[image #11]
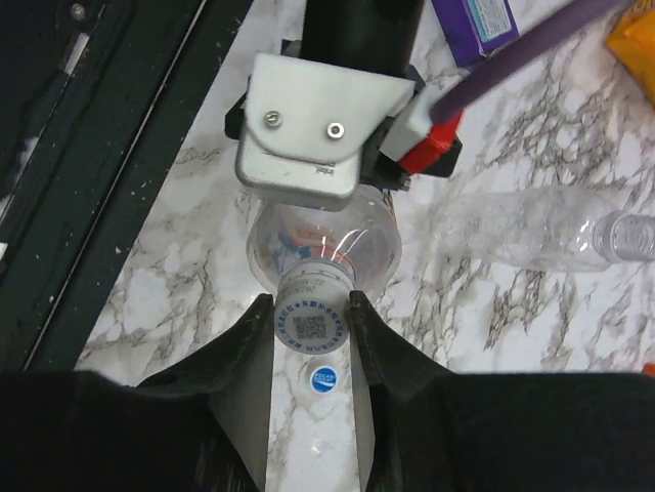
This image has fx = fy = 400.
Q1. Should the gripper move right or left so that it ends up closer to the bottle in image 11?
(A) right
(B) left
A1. A

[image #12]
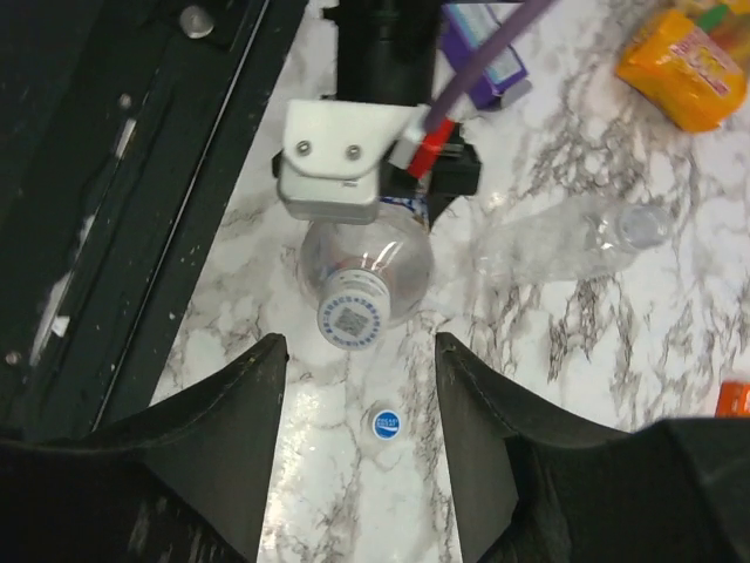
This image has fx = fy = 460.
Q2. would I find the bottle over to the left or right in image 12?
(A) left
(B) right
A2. B

